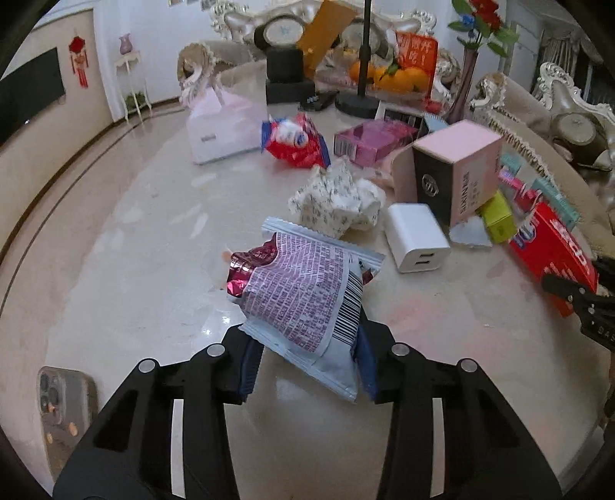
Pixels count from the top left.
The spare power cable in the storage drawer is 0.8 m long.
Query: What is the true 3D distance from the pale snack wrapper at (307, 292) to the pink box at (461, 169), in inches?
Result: The distance is about 5.4 in.
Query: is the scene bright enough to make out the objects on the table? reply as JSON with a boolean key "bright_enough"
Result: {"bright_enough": true}
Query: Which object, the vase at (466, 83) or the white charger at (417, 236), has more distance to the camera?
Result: It would be the vase.
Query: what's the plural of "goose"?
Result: The plural of "goose" is "geese".
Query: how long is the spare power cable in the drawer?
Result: The spare power cable is 0.8 m long.
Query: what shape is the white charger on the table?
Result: It's a rectangular block with rounded edges.
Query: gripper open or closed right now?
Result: Partly closed, holding a packet
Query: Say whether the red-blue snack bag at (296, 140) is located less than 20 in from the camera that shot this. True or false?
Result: true
